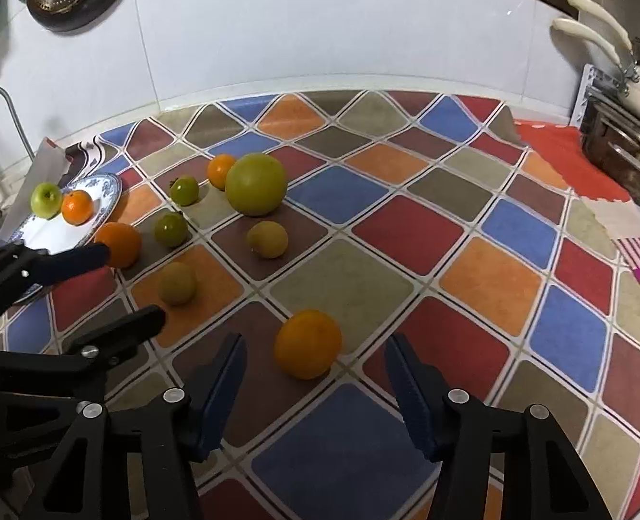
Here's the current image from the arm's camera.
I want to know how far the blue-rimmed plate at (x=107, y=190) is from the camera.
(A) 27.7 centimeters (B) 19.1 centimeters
A

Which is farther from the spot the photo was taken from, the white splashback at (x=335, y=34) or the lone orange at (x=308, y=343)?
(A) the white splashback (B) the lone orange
A

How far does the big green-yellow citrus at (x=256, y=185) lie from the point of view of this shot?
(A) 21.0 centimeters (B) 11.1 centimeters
A

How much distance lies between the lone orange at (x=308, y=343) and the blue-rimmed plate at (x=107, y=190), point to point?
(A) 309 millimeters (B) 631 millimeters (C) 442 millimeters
A

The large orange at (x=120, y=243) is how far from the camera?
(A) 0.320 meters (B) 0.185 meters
B

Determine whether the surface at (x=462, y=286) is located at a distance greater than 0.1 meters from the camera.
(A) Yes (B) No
A

